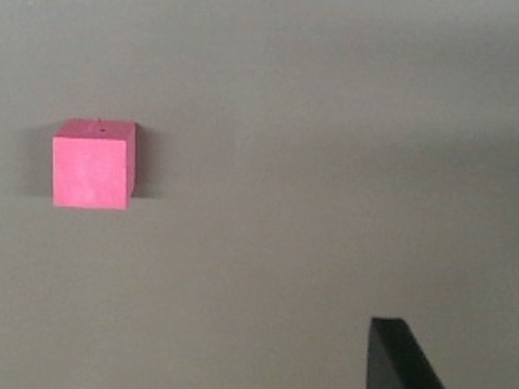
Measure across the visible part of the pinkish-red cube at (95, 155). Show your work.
Real span ≈ 7.7 cm
Edges: (95, 119), (95, 209)
Span in the image = 209 - 119 = 90 px
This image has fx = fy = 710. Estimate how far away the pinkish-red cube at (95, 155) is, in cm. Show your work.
Distance = focal length * real span / span in the image = 710 * 7.7 / 90 = 60.7 cm
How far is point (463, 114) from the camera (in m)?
0.62
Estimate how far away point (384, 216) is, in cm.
63.8
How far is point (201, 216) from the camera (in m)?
0.64
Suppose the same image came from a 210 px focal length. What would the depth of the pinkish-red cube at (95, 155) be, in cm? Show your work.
Distance = focal length * real span / span in the image = 210 * 7.7 / 90 = 18.0 cm
